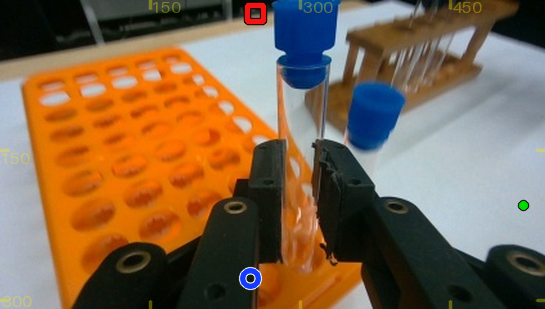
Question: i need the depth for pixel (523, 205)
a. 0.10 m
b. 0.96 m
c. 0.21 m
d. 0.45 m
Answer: c

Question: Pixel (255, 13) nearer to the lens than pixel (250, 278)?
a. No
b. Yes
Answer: a

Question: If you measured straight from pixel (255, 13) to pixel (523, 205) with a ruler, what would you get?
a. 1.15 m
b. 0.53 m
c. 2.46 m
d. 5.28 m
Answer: c

